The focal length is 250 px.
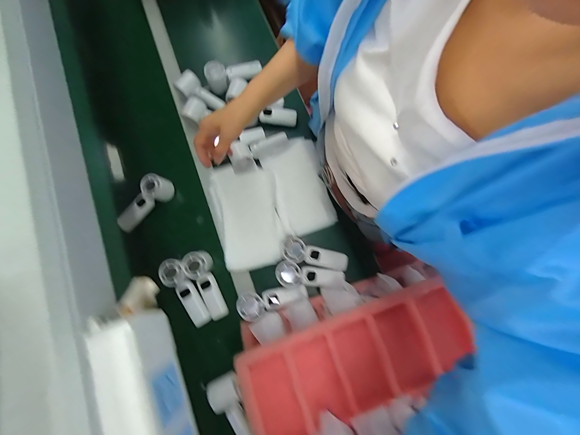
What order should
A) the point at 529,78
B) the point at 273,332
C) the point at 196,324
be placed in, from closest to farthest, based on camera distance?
the point at 529,78 → the point at 273,332 → the point at 196,324

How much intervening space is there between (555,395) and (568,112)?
0.17m

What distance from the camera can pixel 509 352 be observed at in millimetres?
173

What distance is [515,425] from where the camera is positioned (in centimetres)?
16.8

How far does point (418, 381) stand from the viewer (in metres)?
0.44

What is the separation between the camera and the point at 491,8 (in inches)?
6.13

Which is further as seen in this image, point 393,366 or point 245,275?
point 245,275

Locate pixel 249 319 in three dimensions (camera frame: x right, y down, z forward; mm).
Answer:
(-86, 216, 524)

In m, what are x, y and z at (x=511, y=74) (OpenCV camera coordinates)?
(0.139, -0.090, 0.157)

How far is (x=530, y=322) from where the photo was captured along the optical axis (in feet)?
0.51

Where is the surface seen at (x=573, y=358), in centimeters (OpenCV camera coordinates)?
(16.4, 8.2, 14.5)

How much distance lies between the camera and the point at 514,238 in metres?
0.14

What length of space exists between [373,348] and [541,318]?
357mm

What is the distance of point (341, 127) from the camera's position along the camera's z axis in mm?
359

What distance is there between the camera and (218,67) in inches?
26.36

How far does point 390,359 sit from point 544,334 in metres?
0.35

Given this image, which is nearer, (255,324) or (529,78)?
(529,78)

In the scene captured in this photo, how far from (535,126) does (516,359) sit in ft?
0.49

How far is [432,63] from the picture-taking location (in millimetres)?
181

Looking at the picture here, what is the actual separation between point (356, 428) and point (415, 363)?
0.15m

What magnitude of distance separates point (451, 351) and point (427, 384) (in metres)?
0.07

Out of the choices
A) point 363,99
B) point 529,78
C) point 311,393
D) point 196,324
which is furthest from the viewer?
point 196,324

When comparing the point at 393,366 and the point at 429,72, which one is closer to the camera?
the point at 429,72
